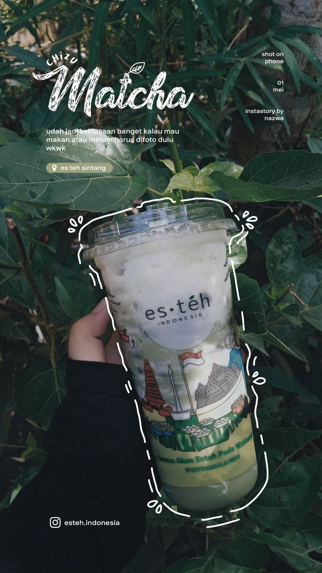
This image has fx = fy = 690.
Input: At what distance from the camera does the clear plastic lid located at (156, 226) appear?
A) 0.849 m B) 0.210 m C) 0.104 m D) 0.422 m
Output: D
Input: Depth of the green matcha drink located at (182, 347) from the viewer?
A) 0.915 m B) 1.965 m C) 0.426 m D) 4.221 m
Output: C
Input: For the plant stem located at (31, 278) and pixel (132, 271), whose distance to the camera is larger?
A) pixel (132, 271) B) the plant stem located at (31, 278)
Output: B
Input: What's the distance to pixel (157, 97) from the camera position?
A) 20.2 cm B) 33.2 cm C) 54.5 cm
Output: C
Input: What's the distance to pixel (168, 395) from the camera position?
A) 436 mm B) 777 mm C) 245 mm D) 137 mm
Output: A
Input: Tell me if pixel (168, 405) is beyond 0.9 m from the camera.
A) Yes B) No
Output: B
